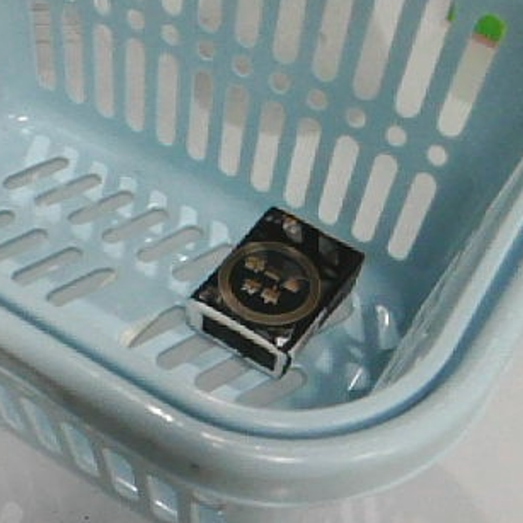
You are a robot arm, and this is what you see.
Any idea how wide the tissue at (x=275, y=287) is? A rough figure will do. I'd estimate 7 cm.
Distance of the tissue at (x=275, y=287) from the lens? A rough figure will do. Its depth is about 39 cm.
